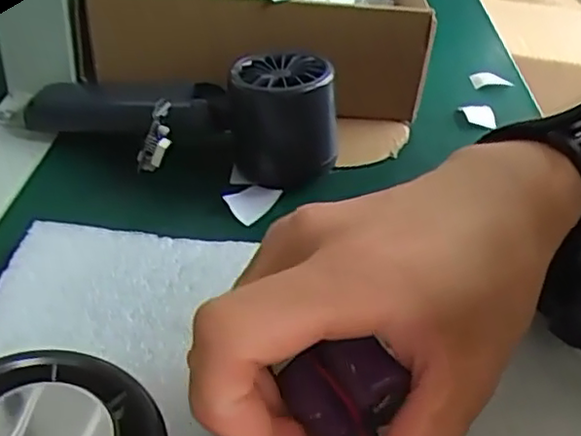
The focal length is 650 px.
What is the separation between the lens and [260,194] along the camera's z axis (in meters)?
0.34

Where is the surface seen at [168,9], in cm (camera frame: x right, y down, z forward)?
(-6.8, -11.6, 36.4)

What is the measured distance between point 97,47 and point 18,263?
0.587 feet

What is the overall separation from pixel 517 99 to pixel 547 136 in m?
0.24

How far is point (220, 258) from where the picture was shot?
278 mm

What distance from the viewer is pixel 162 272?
0.887 feet

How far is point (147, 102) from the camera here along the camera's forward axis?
34.7 cm

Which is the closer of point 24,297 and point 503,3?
point 24,297

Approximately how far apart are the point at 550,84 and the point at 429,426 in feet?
2.00

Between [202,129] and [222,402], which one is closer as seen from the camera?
[222,402]

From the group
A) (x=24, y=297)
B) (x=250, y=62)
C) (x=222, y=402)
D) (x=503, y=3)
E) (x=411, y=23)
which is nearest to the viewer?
(x=222, y=402)

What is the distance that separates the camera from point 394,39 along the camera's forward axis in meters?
0.39

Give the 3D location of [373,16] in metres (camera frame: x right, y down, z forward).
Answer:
(0.047, -0.115, 0.368)

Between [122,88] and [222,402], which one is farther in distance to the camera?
[122,88]

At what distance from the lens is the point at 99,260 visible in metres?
0.27

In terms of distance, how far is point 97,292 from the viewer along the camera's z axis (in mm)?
258

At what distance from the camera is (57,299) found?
0.25 meters

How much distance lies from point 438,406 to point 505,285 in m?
0.04

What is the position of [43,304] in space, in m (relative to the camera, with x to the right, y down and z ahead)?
(-0.093, 0.033, 0.248)

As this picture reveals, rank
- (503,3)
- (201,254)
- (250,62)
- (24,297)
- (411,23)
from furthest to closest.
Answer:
(503,3) → (411,23) → (250,62) → (201,254) → (24,297)

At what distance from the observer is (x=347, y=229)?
0.560ft

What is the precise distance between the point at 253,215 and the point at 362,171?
0.08 meters

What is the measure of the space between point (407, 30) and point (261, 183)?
0.13 metres
